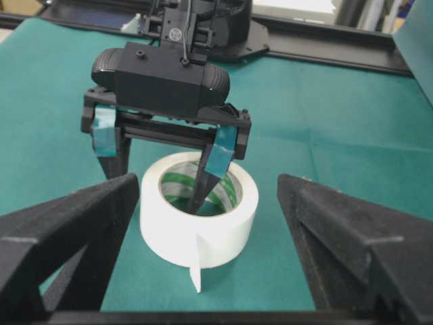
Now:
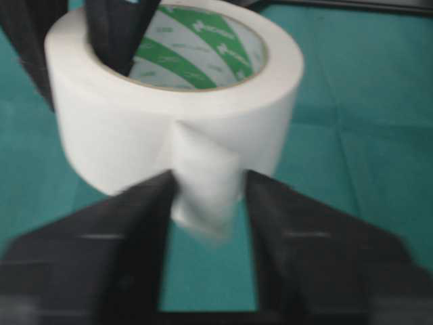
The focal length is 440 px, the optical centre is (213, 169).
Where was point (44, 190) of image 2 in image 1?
[80, 165]
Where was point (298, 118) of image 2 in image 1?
[279, 135]
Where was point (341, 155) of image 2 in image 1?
[311, 161]
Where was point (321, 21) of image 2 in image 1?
[302, 71]
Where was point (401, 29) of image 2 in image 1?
[366, 82]
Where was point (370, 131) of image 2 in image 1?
[335, 148]
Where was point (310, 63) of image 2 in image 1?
[291, 100]
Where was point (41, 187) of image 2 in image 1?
[78, 163]
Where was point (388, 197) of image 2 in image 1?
[346, 191]
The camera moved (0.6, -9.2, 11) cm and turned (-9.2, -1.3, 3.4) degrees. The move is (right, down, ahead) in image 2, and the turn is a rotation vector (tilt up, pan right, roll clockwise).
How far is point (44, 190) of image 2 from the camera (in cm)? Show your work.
Same point in image 1: (80, 165)
Lens distortion: small
Corrected for the turn = (80, 165) rotated by (9.2, 1.3, -3.4) degrees = (87, 102)
Shift in y = 102 - 190 = -88 px
Pixels from centre = 102 - 169 = -67 px
Depth = (focal length × move down - pixels from centre × move ahead) / shift = (440 × (-9.2) - (-67) × 11) / (-88) = (-4048 - (-737)) / (-88) = -3311 / (-88) = 37.6 cm
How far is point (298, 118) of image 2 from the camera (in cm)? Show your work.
Same point in image 1: (279, 135)
Lens distortion: small
Corrected for the turn = (279, 135) rotated by (9.2, 1.3, -3.4) degrees = (287, 58)
Shift in y = 58 - 118 = -60 px
Pixels from centre = 58 - 169 = -111 px
Depth = (focal length × move down - pixels from centre × move ahead) / shift = (440 × (-9.2) - (-111) × 11) / (-60) = (-4048 - (-1221)) / (-60) = -2827 / (-60) = 47.1 cm
